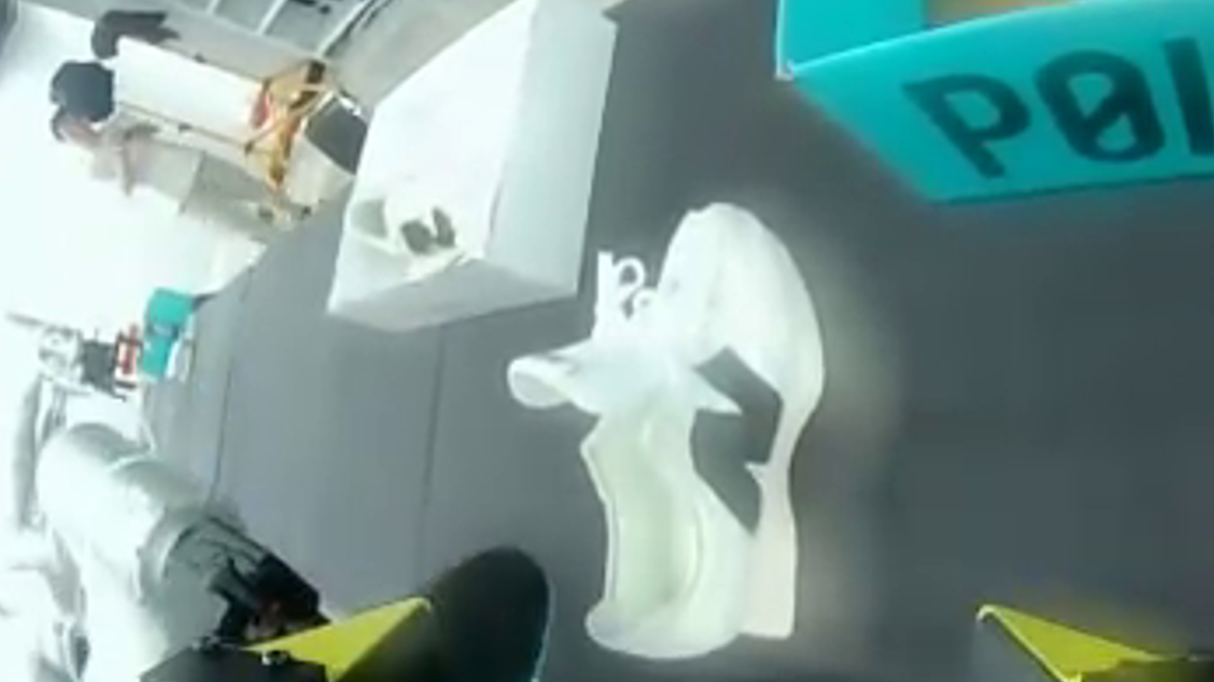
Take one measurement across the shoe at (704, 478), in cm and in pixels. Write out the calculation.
Real size ≈ 24.1 cm
Edge pixels: (633, 260), (757, 636)
Size in pixels = √((757 − 633)² + (636 − 260)²) = 396 px
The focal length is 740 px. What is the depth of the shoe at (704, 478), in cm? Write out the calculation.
Depth = focal length × real size ÷ size in pixels = 740 × 24.1 ÷ 396 = 45.0 cm
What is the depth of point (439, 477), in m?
0.749
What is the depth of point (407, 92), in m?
0.803
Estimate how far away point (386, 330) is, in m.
0.905
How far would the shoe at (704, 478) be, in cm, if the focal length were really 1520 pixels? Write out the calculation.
Depth = focal length × real size ÷ size in pixels = 1520 × 24.1 ÷ 396 = 92.5 cm
